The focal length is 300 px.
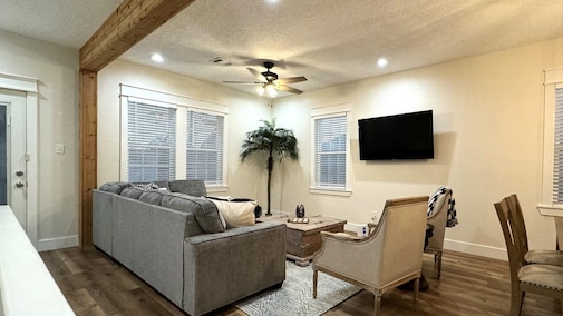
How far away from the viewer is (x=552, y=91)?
10.9 ft

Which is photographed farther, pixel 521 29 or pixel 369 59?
pixel 369 59

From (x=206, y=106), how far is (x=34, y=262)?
4.75 meters

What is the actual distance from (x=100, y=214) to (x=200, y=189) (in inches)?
60.5

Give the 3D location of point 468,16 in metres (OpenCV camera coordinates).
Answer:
(1.89, -1.43, 2.94)

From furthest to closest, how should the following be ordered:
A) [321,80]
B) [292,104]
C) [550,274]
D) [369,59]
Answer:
[292,104] > [321,80] > [369,59] > [550,274]

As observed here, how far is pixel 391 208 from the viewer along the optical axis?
82.3 inches

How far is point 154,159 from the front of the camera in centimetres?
507

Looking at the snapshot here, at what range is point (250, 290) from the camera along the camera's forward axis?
2554mm

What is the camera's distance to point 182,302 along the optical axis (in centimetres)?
233

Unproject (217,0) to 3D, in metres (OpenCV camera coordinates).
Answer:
(-0.58, -1.47, 2.94)

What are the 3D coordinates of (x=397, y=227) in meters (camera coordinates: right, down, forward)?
(0.88, 0.53, 2.17)

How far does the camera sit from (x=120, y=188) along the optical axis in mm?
3704

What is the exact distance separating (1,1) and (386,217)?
13.6 feet

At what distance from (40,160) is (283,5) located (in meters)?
3.66

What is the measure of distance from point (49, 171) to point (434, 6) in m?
4.96

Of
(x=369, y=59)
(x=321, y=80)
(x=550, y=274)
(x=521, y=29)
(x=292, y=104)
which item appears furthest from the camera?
(x=292, y=104)

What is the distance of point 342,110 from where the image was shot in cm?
549

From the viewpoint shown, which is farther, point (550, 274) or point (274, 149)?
point (274, 149)

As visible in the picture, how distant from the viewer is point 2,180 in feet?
12.6

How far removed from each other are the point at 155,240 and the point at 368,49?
336 centimetres

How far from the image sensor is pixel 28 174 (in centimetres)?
400

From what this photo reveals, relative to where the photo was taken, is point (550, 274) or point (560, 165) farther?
point (560, 165)
